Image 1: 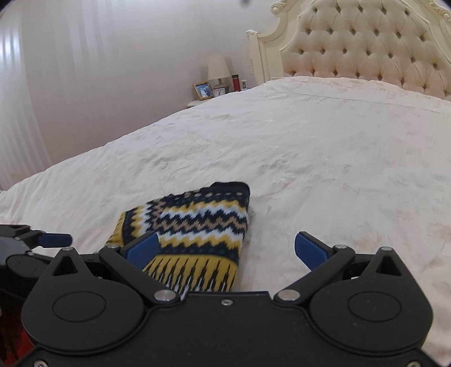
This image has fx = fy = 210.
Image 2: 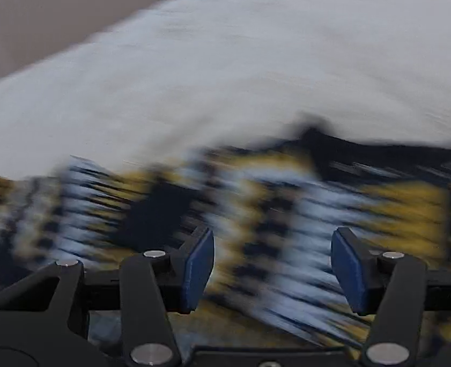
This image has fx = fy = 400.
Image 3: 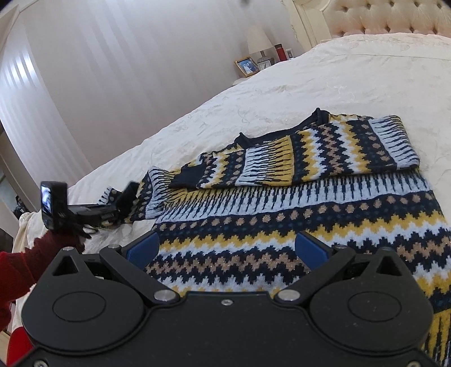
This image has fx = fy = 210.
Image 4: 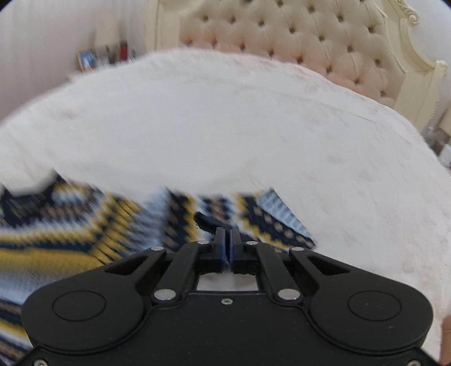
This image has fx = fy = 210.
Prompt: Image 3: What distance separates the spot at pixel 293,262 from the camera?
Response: 17.5 centimeters

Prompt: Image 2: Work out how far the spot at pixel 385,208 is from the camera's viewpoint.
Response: 23.2 centimeters

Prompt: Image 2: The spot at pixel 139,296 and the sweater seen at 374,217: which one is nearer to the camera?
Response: the spot at pixel 139,296

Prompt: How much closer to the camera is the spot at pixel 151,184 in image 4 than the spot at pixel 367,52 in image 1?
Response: 47.9 centimeters

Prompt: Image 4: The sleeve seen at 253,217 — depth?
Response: 28.5 centimeters

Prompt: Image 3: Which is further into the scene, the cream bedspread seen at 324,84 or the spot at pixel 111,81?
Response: the spot at pixel 111,81

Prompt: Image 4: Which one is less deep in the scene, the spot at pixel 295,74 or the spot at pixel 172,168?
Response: the spot at pixel 172,168

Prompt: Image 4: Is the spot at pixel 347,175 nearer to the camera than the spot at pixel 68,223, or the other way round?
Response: the spot at pixel 68,223

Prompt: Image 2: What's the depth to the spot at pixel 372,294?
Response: 9.2 centimeters

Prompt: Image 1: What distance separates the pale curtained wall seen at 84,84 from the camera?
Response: 103.4 centimeters

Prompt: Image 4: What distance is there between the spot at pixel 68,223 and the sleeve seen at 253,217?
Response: 26.6 centimeters

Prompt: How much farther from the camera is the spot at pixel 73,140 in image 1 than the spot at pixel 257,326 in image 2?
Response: 87.9 centimeters

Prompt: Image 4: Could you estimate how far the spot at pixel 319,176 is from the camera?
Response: 37.7 centimeters

